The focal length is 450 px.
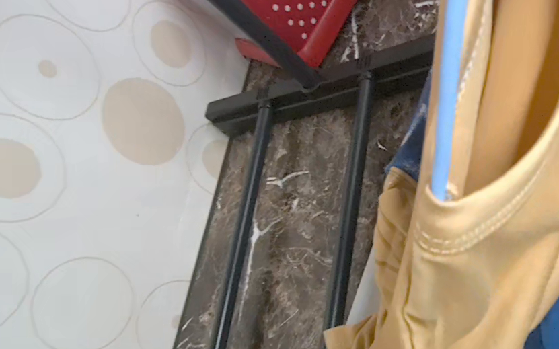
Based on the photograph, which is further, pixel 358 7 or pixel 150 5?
pixel 150 5

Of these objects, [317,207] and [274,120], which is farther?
[274,120]

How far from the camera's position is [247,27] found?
50.0cm

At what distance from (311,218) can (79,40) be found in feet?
1.097

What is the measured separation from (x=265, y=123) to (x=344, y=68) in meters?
0.130

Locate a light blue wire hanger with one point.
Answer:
(456, 31)

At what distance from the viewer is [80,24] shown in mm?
636

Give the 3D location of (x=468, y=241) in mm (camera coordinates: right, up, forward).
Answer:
(50, -17, 113)

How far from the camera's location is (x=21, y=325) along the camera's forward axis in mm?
564

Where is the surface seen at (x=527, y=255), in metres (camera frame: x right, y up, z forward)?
(0.084, -0.026, 0.138)

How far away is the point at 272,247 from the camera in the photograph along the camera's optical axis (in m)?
0.561

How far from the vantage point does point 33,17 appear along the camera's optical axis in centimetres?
60.7

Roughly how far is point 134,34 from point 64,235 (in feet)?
0.826

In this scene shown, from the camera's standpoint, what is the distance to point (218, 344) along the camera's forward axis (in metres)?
0.518

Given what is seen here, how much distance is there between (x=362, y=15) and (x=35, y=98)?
37.7 centimetres

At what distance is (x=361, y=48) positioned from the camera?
57.9cm

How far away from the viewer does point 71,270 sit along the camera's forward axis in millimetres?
600

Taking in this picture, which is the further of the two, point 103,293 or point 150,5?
point 150,5
